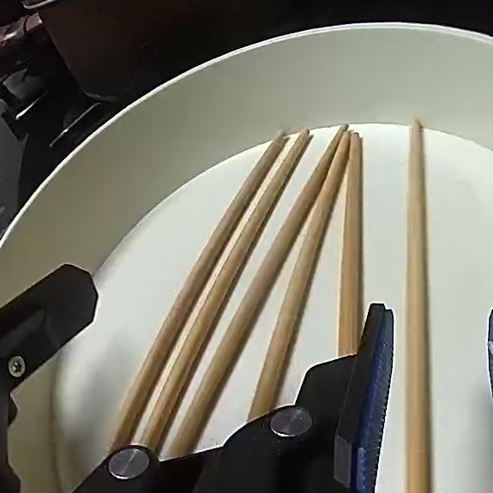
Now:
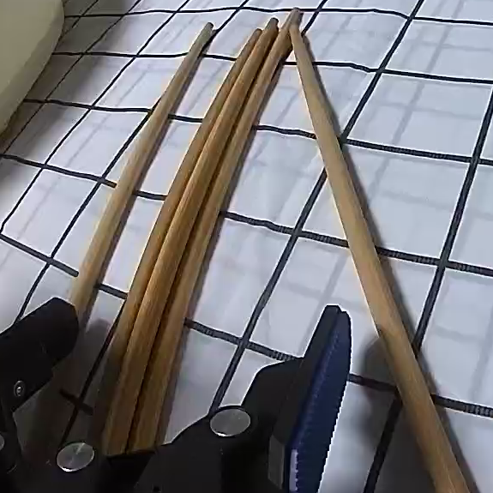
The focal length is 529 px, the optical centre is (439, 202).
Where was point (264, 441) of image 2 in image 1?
on the gripper
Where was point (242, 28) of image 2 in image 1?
out of view
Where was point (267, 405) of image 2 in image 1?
on the gripper
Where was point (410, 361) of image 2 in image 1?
out of view
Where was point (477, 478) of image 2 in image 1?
out of view
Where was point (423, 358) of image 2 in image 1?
out of view
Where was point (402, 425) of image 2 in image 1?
out of view
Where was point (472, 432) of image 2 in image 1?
out of view
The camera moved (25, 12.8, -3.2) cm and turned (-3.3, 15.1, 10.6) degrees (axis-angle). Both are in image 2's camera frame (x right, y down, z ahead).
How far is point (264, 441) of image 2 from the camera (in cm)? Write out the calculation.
In image 1: it moves with the camera, so can't triangulate
Estimated depth: about 7.5 cm
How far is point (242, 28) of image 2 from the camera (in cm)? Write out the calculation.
In image 1: out of view, so can't triangulate
Estimated depth: about 23.5 cm
